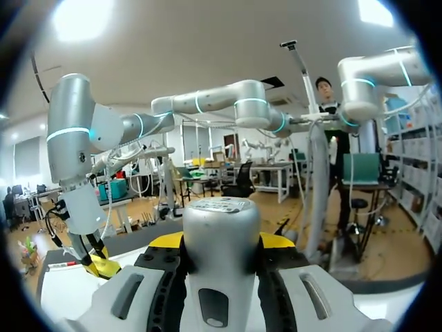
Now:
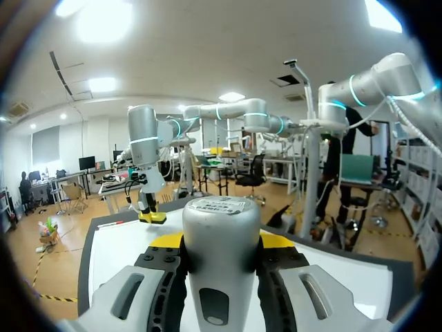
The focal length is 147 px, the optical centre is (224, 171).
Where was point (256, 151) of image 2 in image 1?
[240, 160]
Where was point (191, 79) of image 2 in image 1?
[170, 85]
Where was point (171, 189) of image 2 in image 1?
[151, 205]
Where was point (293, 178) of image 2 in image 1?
[283, 186]
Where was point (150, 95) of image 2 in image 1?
[128, 104]
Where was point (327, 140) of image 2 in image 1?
[334, 138]
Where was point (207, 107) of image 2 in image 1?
[182, 97]
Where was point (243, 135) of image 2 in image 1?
[226, 144]
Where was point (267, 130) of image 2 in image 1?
[267, 124]
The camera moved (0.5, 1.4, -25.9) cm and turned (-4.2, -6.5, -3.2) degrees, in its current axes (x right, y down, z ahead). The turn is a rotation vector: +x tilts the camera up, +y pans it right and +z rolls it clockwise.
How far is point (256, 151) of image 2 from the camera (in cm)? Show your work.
Match in image 1: (240, 160)
Lens distortion: small
With the camera's turn undone = (240, 160) rotated by (4.2, 6.5, 3.2) degrees = (258, 150)
Disparity in x = 258 - 256 = 2 px, too small to triangulate
Depth ≈ 490.1 cm
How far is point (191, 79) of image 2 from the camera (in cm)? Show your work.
Match in image 1: (170, 85)
Lens distortion: too large to triangulate
Depth ≈ 275.4 cm
